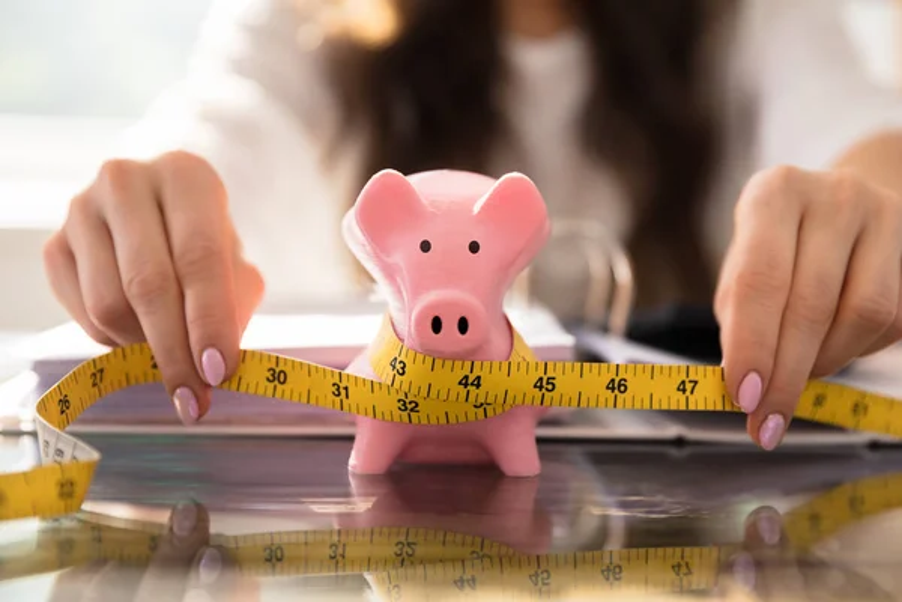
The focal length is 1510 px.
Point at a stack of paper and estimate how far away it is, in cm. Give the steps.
Pixel: (259, 334)
Edge pixels: (20, 407), (570, 334)
Size in pixels = √((570 − 20)² + (407 − 334)²) = 555 px
Actual size ≈ 22.0 cm
Depth = focal length × actual size ÷ size in pixels = 1510 × 22.0 ÷ 555 = 59.9 cm
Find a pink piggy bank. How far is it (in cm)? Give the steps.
Pixel: (448, 300)
Edge pixels: (445, 170), (451, 462)
Size in pixels = √((451 − 445)² + (462 − 170)²) = 292 px
Actual size ≈ 10.0 cm
Depth = focal length × actual size ÷ size in pixels = 1510 × 10.0 ÷ 292 = 51.7 cm
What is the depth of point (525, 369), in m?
0.532
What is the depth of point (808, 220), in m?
0.561
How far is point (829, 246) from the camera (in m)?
0.552
